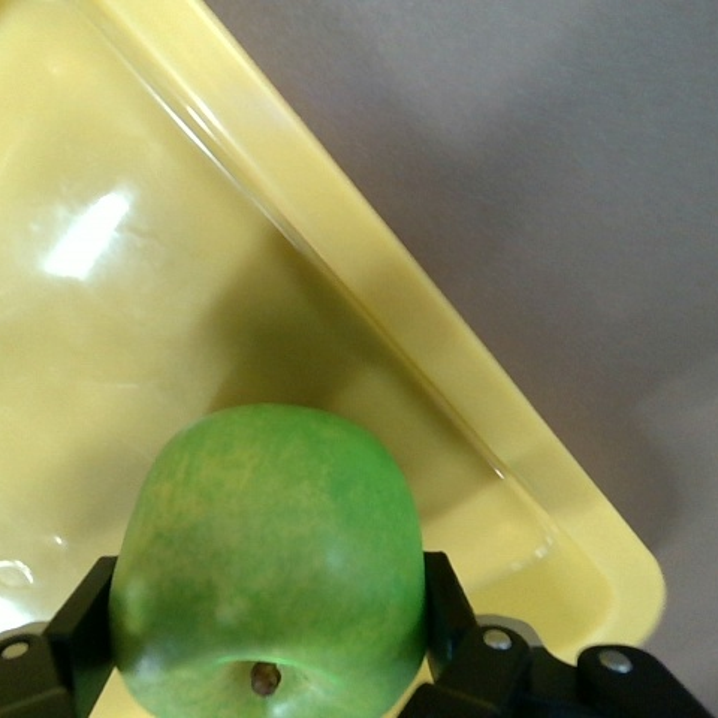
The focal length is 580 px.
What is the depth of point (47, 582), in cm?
22.2
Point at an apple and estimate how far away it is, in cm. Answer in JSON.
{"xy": [267, 594], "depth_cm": 11.1}
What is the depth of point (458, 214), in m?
0.14
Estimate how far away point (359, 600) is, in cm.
11.4
